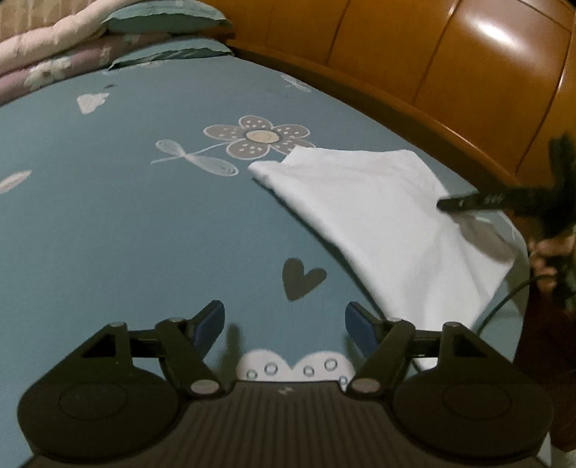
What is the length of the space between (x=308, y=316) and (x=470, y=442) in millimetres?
164

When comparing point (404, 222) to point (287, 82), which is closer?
point (404, 222)

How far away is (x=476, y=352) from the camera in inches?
2.70

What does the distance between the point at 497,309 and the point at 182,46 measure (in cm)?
101.7

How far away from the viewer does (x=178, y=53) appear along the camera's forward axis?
2.247ft

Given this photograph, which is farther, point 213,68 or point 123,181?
point 213,68

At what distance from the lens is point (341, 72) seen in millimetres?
578

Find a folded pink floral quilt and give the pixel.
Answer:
(48, 72)

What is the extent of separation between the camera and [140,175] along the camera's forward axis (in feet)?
0.871

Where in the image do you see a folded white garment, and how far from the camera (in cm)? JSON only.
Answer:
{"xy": [391, 221], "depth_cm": 25.2}

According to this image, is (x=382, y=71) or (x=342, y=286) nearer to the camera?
(x=342, y=286)

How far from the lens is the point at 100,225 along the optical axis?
20.7 cm

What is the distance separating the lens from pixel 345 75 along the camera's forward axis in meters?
0.561

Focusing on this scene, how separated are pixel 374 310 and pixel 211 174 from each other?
0.712 feet

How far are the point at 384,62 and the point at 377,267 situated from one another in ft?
1.693

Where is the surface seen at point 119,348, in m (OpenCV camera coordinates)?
(-0.054, 0.036, 0.070)

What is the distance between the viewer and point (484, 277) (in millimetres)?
231

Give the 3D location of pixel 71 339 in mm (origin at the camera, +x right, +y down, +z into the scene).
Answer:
(-150, 72, 134)

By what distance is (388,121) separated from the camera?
0.530 metres

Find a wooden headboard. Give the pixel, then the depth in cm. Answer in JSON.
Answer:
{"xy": [435, 67], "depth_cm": 41.9}

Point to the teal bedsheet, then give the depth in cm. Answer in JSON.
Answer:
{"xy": [123, 221], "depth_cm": 21.7}
